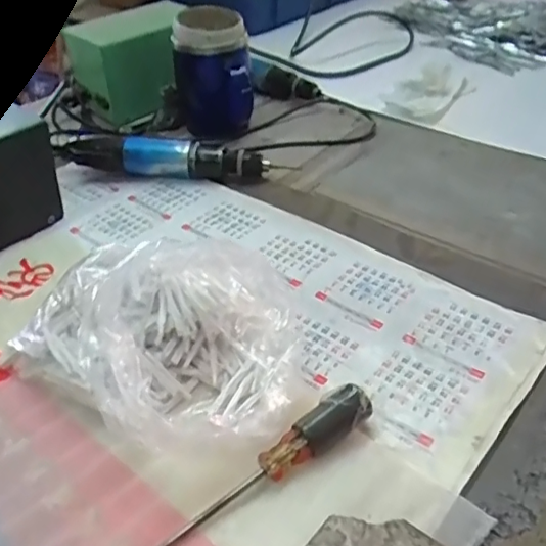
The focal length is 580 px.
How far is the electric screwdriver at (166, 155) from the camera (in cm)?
62.5
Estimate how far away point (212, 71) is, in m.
0.621
